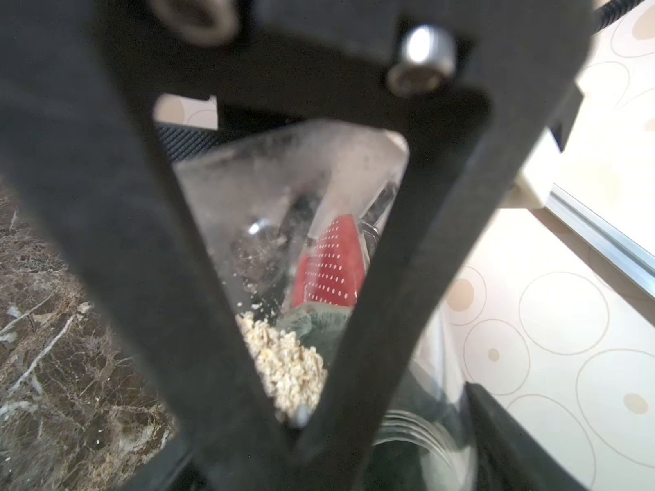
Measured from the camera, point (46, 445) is 27 centimetres away.
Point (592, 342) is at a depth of 31 centimetres.
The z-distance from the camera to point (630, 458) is 26 centimetres.
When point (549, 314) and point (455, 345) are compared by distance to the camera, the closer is point (549, 314).
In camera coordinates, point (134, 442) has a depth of 30 centimetres.
